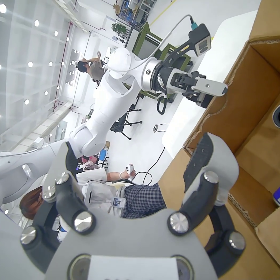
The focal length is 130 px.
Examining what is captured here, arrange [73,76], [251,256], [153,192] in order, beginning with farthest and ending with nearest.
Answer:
[73,76] → [153,192] → [251,256]

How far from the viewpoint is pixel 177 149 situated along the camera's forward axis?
56.4 cm

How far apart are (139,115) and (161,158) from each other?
138.6 cm

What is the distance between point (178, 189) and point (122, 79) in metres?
0.292

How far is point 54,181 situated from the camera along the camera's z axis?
80 mm

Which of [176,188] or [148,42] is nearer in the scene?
[176,188]

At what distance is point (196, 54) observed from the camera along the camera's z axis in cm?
27.0

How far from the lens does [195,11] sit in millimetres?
1716

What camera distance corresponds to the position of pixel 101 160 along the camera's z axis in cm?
426.4

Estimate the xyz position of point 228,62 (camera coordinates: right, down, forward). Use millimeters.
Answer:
(298, -260, 396)

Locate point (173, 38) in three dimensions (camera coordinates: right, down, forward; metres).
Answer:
(0.604, -1.826, 2.112)

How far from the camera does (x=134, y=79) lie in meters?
0.309

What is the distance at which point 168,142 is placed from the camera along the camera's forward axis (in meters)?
0.627

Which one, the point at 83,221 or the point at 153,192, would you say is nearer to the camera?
the point at 83,221

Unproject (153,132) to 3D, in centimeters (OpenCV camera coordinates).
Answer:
(20.7, -13.0, 199.1)

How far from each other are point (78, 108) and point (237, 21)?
5746mm

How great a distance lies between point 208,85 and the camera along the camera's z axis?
206 millimetres

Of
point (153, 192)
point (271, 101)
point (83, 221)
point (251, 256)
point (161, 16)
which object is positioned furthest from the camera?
point (161, 16)

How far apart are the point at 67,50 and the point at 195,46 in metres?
6.692

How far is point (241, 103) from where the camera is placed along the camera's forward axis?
241 mm

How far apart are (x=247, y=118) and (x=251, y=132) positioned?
0.173ft

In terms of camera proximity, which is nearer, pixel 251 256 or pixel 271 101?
pixel 251 256

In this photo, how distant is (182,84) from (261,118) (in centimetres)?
20.8
